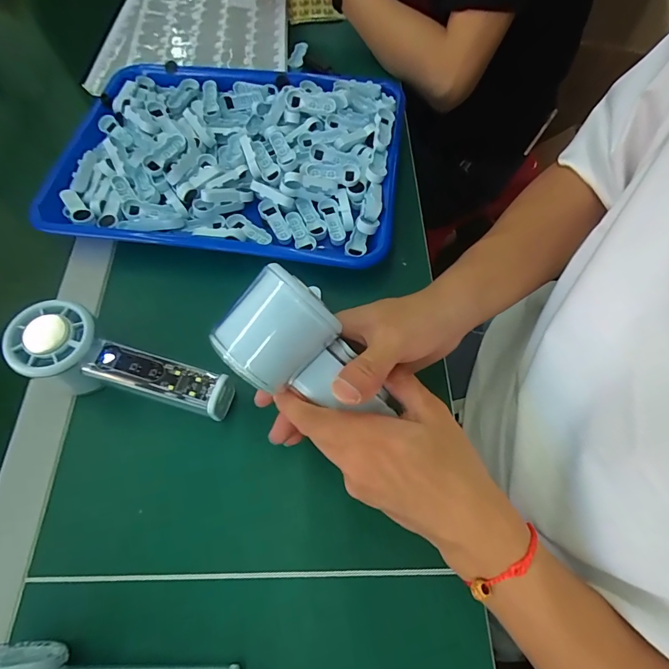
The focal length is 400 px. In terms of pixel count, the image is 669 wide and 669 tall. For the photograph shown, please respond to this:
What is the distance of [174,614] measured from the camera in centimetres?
25.0

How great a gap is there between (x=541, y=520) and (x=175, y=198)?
0.397m

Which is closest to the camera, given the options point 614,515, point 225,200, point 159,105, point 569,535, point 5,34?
point 614,515

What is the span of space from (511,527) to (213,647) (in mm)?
193

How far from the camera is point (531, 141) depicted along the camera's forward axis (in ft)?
2.289

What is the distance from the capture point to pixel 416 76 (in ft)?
1.521

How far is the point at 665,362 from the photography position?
0.202 m

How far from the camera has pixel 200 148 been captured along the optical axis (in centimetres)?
40.5

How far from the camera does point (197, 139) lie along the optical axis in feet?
1.338

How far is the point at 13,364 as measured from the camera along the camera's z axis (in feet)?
0.868

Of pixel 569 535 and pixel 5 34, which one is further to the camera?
pixel 5 34

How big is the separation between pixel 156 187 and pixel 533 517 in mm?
415

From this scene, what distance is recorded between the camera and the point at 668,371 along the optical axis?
19.8 centimetres

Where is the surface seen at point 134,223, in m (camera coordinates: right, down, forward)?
(-0.181, -0.100, 0.360)

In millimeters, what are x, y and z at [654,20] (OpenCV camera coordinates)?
(1032, -1014, 1285)

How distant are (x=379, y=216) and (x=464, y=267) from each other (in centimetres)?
11.6

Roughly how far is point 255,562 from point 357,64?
1.923 feet

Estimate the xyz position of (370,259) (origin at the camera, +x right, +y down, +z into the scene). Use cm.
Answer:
(3.1, -6.4, 34.3)

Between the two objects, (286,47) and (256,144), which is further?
(286,47)

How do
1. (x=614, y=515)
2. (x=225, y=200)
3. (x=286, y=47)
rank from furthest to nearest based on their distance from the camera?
(x=286, y=47) → (x=225, y=200) → (x=614, y=515)

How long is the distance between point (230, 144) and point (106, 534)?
1.204ft

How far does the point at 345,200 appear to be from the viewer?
382 millimetres

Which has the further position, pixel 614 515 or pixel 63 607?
pixel 63 607
